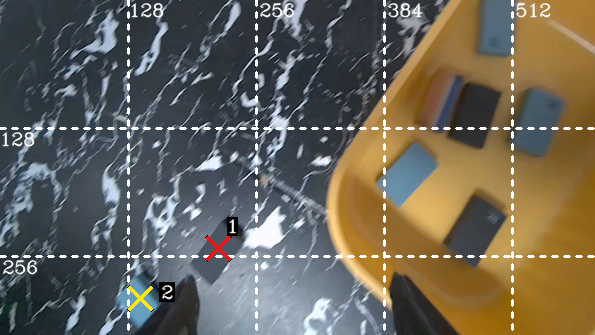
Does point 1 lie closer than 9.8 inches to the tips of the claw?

yes

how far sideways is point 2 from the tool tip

5.3 inches left

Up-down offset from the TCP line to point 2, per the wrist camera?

5.7 inches down

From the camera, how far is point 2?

9.7 inches

